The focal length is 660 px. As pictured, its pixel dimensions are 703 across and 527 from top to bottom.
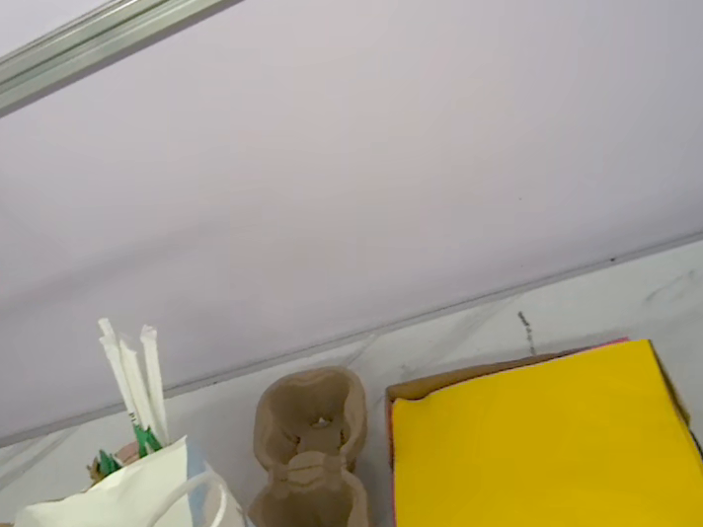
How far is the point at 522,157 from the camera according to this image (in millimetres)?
649

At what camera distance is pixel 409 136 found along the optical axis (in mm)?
622

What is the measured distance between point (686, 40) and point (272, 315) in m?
0.436

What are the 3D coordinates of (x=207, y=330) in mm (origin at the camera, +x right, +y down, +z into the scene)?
(-168, 71, 739)

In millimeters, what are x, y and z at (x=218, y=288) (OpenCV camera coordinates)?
(-149, 26, 707)

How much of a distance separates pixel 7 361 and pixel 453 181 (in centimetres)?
54.8

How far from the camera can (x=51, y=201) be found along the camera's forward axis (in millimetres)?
619

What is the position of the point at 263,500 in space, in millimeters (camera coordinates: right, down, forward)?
(-79, 190, 561)

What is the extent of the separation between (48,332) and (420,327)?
16.43 inches

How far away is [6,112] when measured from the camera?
0.557m

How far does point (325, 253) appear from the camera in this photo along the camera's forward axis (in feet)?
2.268

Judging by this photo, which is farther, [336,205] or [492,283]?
[492,283]

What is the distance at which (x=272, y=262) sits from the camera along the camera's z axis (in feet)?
2.269

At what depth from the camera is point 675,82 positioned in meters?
0.622

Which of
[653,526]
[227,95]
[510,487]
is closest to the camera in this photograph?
[653,526]

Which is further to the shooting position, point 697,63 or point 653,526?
point 697,63

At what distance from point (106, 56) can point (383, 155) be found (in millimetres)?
261

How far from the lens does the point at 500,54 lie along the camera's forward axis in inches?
23.11

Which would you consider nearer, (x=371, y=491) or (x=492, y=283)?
(x=371, y=491)

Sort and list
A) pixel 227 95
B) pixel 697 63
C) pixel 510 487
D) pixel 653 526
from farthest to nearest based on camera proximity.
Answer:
pixel 697 63, pixel 227 95, pixel 510 487, pixel 653 526

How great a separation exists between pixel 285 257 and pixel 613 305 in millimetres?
306

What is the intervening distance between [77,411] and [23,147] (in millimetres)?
362

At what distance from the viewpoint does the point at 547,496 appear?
0.498 meters
